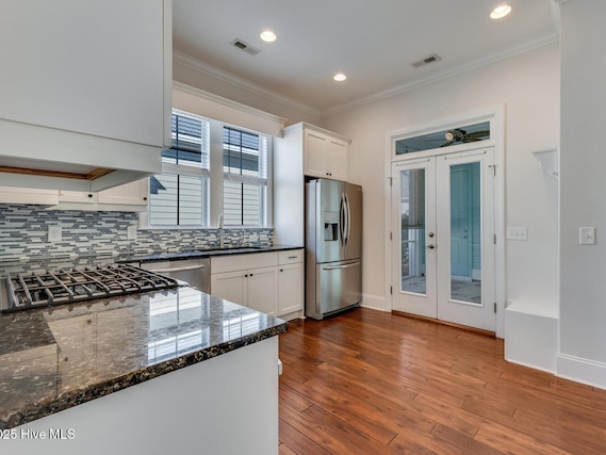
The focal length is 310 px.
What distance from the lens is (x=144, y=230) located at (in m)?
3.16

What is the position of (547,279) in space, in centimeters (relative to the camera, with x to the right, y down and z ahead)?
(230, 49, 284)

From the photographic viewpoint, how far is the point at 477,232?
3351 mm

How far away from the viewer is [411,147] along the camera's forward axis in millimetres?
3907

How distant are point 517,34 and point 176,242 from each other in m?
3.91

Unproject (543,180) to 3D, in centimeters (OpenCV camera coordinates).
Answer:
(227, -44, 286)

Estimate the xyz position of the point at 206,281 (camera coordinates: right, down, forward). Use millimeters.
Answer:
(-883, 500, 2930)

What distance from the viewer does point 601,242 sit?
2126 millimetres

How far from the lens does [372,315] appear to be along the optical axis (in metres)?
3.94

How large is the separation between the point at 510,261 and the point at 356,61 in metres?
2.65

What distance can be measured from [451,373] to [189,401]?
2.26 metres

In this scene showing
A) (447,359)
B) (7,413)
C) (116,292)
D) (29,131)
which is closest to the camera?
(7,413)

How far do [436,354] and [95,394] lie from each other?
276 cm

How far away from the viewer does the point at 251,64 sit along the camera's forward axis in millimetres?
3496

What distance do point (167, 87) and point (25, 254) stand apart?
2.52m

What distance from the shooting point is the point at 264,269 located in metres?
3.42

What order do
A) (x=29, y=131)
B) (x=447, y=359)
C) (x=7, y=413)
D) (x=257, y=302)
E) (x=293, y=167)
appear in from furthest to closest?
(x=293, y=167), (x=257, y=302), (x=447, y=359), (x=29, y=131), (x=7, y=413)

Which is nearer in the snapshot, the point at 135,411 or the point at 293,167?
the point at 135,411

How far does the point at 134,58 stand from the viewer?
775mm

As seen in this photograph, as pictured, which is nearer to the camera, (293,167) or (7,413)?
(7,413)

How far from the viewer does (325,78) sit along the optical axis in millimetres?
3788

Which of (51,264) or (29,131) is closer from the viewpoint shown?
(29,131)

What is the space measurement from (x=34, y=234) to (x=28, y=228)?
0.06 m
